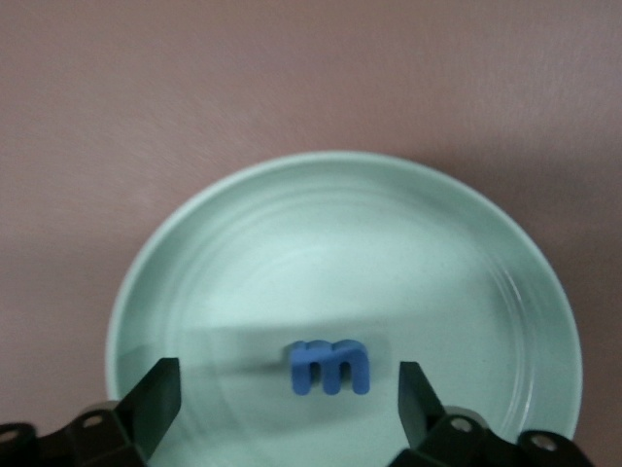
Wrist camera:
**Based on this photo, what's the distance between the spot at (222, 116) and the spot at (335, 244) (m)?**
0.078

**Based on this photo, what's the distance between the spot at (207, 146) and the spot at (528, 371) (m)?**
0.176

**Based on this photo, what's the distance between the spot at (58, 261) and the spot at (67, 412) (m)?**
0.083

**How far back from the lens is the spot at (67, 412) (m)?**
0.201

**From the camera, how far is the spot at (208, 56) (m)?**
0.166

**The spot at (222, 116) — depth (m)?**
0.170

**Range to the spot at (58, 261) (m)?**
0.186

